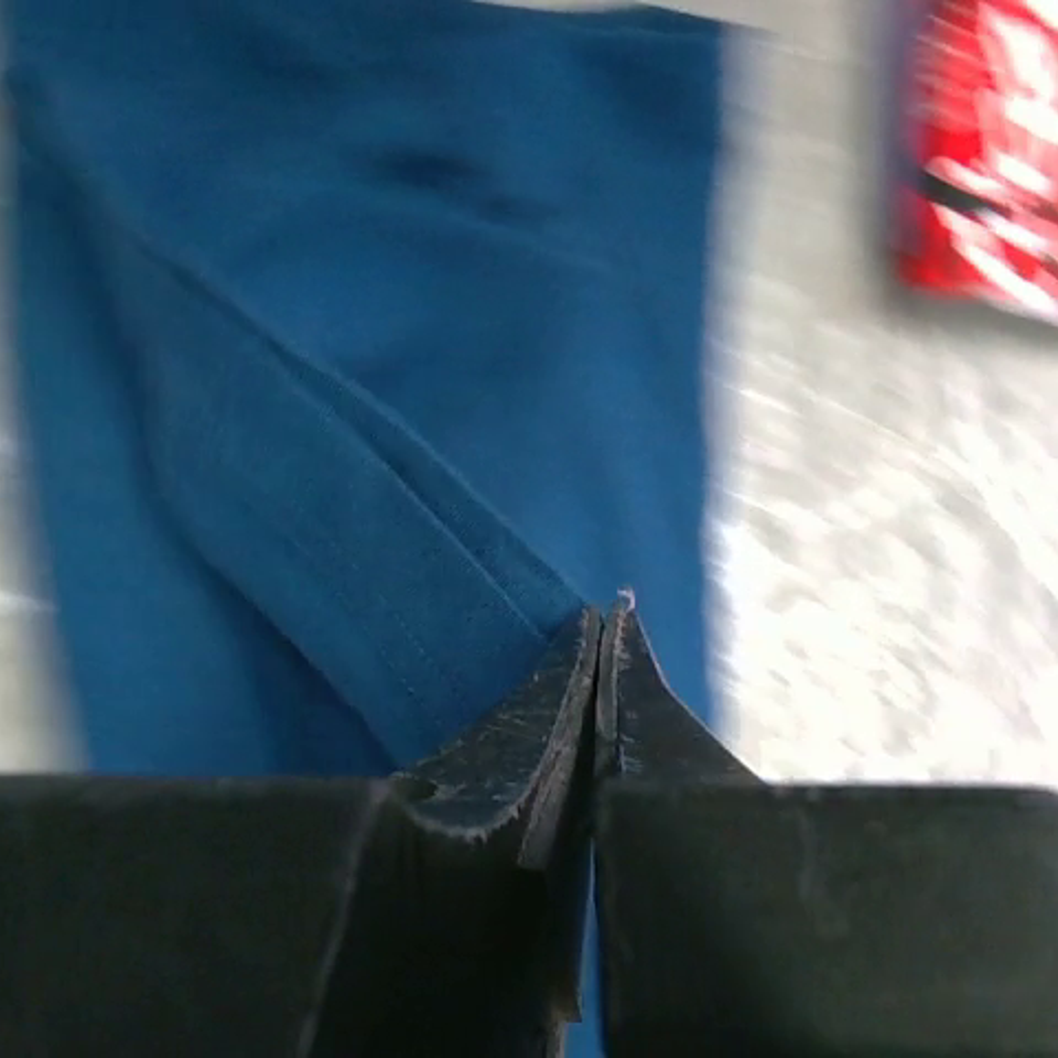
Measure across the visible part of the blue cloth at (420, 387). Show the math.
Real span ≈ 18.1 cm
Opposite edges: (20, 387), (699, 387)
Span in pixels = 699 − 20 = 679 px
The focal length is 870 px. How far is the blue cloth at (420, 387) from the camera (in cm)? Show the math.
Depth = focal length × real span / span in pixels = 870 × 18.1 / 679 = 23.2 cm
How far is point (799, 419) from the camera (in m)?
0.319
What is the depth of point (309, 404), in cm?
17.9
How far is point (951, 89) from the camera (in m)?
0.304
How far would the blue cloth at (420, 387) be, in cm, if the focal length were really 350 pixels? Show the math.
Depth = focal length × real span / span in pixels = 350 × 18.1 / 679 = 9.3 cm
